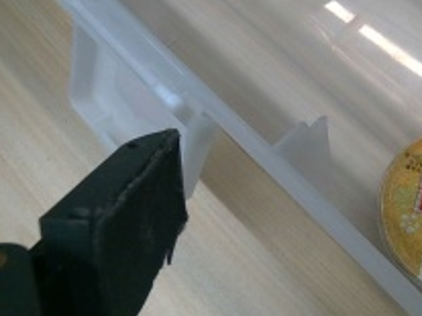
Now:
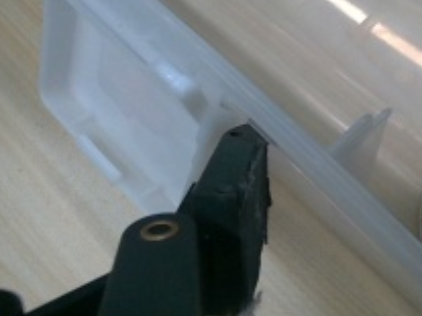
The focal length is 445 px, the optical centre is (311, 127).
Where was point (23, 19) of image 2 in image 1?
[51, 30]
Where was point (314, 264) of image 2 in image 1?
[292, 241]
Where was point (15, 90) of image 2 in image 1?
[44, 91]
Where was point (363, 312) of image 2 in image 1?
[331, 282]
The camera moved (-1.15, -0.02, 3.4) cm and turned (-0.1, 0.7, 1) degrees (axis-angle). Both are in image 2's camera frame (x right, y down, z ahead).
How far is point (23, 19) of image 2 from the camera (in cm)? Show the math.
Match in image 1: (51, 30)
Lens distortion: small
Without the rotation = (51, 30) rotated by (0.1, -0.7, -1) degrees = (42, 33)
Shift in x = 42 - 23 = 19 px
Pixels from centre = 42 - 311 = -269 px
Depth = (focal length · move right - pixels from centre · move ahead) / shift = (445 · (-1.15) - (-269) · 3.4) / 19 = (-511.75 - (-914.6)) / 19 = 402.85 / 19 = 21.2 cm
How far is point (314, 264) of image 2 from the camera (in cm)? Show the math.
Match in image 1: (292, 241)
Lens distortion: small
Without the rotation = (292, 241) rotated by (0.1, -0.7, -1) degrees = (289, 241)
Shift in x = 289 - 314 = -25 px
Pixels from centre = 289 - 311 = -22 px
Depth = (focal length · move right - pixels from centre · move ahead) / shift = (445 · (-1.15) - (-22) · 3.4) / (-25) = (-511.75 - (-74.8)) / (-25) = -436.95 / (-25) = 17.5 cm
